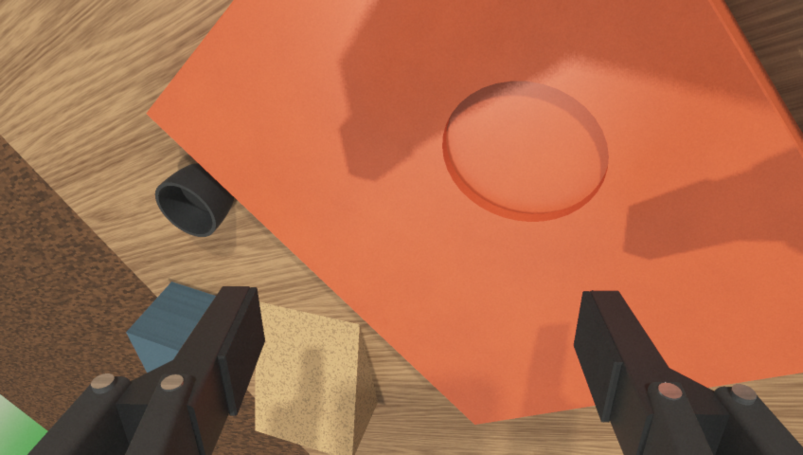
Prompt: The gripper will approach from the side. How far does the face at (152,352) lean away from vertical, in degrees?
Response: ~90 deg

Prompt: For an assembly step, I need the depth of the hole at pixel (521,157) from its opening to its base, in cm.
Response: ~0.4cm

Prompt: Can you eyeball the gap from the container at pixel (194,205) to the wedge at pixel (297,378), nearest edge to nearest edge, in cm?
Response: ~6.4cm

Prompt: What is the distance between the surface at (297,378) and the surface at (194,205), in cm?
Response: ~11.4cm

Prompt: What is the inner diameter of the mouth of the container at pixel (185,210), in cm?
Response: ~2.8cm

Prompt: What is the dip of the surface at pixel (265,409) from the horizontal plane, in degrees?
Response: ~28 deg

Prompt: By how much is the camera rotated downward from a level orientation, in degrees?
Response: ~44 deg

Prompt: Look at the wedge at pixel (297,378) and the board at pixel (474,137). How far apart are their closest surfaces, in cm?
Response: ~3.1cm

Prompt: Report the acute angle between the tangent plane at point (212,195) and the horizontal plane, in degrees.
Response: ~87 deg

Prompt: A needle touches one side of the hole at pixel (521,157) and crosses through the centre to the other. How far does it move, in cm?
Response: ~5.0cm

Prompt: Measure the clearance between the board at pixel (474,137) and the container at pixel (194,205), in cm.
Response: ~1.9cm

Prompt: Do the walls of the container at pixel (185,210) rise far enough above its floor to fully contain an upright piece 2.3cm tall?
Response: no

